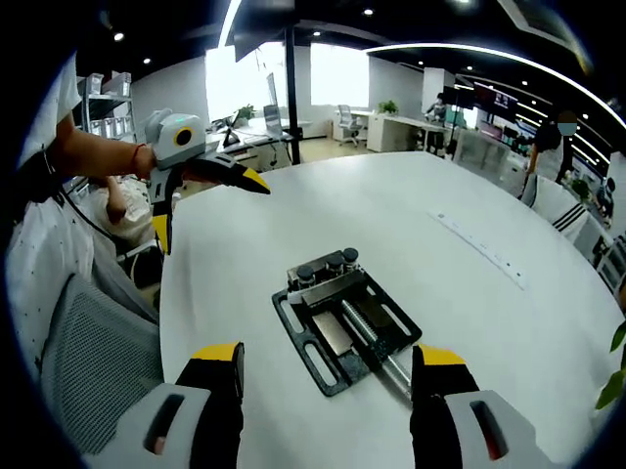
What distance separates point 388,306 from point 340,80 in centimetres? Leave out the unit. 494.8
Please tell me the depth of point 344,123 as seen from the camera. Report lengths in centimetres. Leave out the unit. 351.1
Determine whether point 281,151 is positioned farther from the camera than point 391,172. Yes
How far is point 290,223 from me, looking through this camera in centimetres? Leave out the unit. 39.9
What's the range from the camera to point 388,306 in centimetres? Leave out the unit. 24.6
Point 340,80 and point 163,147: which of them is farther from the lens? point 340,80
